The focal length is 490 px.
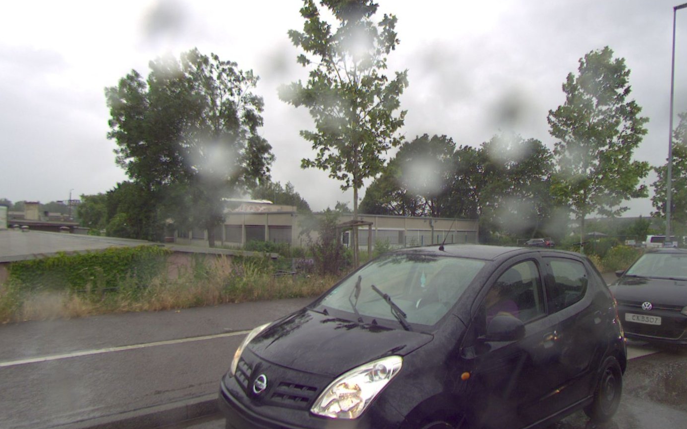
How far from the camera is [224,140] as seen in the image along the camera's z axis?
35.9 meters

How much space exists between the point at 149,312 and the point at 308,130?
7.16 meters

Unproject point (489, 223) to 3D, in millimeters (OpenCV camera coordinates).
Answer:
(18213, 1128, 61680)

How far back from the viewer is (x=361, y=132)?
13.7m

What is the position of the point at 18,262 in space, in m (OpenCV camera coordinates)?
(-10.88, 1.55, 16.47)

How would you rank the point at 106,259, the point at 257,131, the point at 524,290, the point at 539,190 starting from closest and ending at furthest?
the point at 524,290 → the point at 106,259 → the point at 257,131 → the point at 539,190

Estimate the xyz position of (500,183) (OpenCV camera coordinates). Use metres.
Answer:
(19.45, -3.72, 61.55)

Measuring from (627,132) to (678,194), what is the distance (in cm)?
1083

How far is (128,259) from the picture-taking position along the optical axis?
18.7 meters

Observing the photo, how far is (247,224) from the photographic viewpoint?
53.7m

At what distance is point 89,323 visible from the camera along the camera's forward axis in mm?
6699

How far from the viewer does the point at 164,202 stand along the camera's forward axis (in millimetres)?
32177

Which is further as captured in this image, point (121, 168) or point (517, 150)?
point (517, 150)

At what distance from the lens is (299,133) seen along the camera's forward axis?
13290 mm

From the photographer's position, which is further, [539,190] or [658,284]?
[539,190]

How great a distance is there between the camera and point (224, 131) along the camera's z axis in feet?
121

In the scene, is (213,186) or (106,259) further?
(213,186)

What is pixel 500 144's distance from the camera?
218ft

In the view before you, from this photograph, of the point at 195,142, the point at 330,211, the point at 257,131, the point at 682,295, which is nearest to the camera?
the point at 682,295

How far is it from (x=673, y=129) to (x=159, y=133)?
28349mm

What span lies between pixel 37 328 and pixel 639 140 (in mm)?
20962

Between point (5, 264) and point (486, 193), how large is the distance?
54.8 meters

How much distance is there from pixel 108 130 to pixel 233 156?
8248 mm
